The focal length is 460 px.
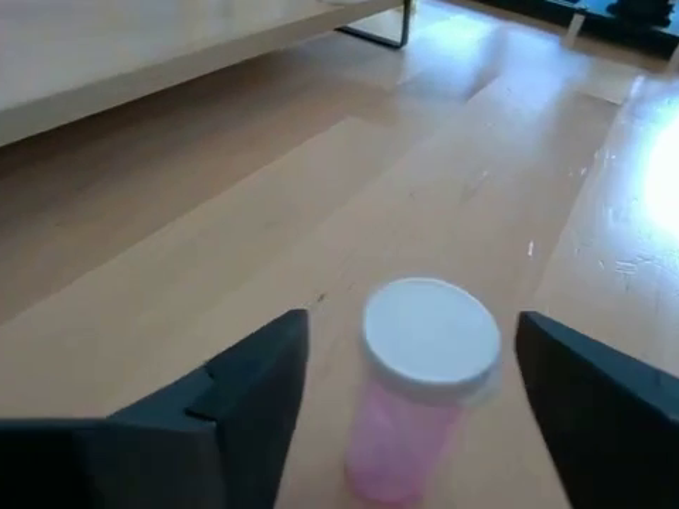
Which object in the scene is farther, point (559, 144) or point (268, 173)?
point (559, 144)

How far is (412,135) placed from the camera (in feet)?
0.888

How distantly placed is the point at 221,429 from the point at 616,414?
5.8cm

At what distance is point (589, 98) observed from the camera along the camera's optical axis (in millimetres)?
345

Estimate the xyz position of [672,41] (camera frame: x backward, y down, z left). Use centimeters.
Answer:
(-43.5, -21.4, -33.5)

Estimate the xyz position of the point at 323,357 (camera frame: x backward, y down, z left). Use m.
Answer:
(-0.150, 0.034, 0.005)

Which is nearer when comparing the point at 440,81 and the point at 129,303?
the point at 129,303

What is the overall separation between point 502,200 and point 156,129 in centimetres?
18.5

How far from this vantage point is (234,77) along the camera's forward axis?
0.308m

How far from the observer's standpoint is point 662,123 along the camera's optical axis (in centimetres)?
32.4

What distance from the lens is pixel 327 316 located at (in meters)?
0.163

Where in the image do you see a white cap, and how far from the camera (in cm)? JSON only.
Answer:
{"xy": [426, 371], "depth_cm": 8.0}

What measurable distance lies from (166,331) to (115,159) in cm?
11.2

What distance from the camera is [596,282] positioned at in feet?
0.613

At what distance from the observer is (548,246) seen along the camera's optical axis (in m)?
0.202

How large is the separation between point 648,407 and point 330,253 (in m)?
0.137

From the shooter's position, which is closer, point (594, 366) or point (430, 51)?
point (594, 366)

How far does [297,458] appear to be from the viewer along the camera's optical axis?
12.5 centimetres
